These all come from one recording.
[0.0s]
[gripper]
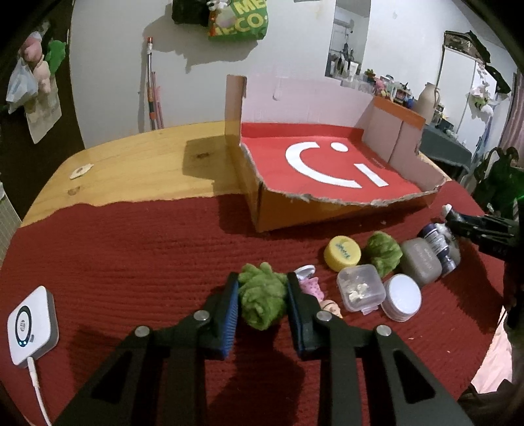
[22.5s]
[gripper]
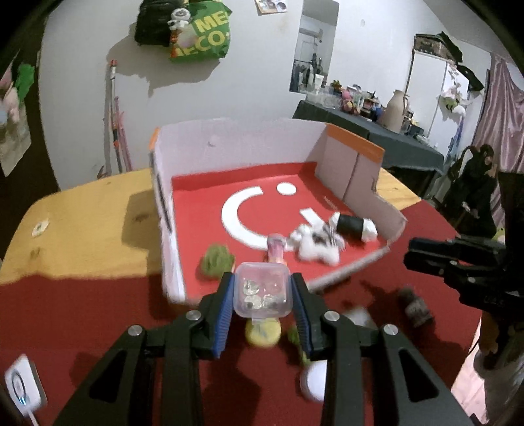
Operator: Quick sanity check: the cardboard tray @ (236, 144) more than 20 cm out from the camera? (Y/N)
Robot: Y.
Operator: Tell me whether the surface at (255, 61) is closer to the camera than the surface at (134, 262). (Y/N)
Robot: N.
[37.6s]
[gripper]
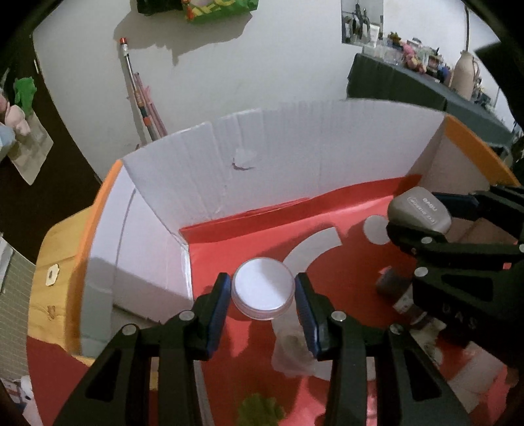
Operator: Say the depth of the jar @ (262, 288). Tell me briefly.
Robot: 11.7 cm or so.
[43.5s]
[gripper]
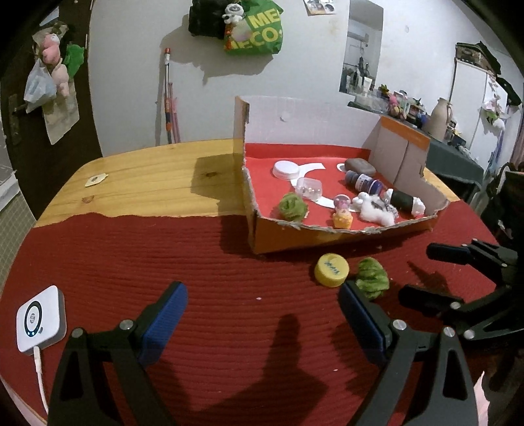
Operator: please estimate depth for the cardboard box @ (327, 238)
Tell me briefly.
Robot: 16.3 cm or so.
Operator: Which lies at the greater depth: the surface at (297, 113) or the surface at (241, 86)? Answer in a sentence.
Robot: I'd go with the surface at (241, 86).
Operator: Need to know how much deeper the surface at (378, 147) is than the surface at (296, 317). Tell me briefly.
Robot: Close to 18.8 cm.
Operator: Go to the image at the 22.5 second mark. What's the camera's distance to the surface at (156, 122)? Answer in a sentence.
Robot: I'd say 97.3 cm.
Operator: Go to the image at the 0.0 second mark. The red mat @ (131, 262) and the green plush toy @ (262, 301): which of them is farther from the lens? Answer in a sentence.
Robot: The red mat, it's more distant.
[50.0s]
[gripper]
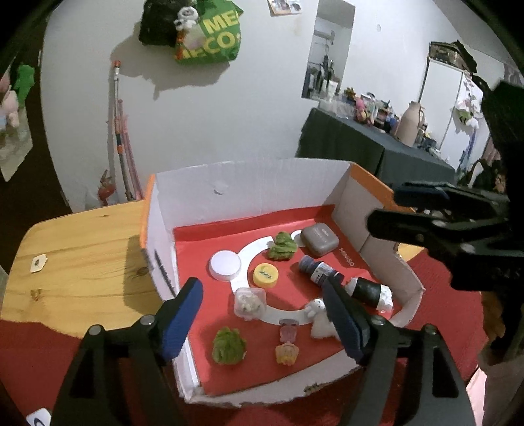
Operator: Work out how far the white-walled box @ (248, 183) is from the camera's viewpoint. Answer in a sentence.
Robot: It's 24.9 cm away.
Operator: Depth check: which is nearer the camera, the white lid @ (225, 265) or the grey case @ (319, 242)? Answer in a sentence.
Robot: I'd say the white lid.
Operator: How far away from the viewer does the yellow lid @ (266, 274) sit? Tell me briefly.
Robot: 23.2 cm or so.
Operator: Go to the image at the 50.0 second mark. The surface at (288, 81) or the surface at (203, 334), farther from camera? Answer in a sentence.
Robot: The surface at (288, 81) is farther.
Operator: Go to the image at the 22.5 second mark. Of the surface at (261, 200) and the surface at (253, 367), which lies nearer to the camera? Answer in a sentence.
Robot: The surface at (253, 367) is nearer.
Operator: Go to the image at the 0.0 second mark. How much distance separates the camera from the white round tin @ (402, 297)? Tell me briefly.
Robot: 12.2 cm, roughly.
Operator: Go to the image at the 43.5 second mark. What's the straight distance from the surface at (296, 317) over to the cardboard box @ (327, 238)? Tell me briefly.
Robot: Around 7.0 cm.
